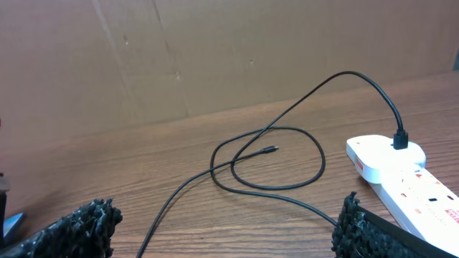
If one arm comes in from the left edge of the photo and another from the right, which arm is nearer to the black plug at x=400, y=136, right or left?
Answer: Right.
If the photo were flipped vertically, which side would the black plug be on, left or right?
Answer: Right.
Measuring x from the photo's centre, increasing to the right, is the white socket strip's horizontal error positive or negative?
Answer: Positive.
Pushing the white socket strip rightward: does that bring it nearer the image centre?
Answer: No.
If this image were a map with north pointing down, which of the white socket strip or the black plug would lie further north?
Answer: The white socket strip.
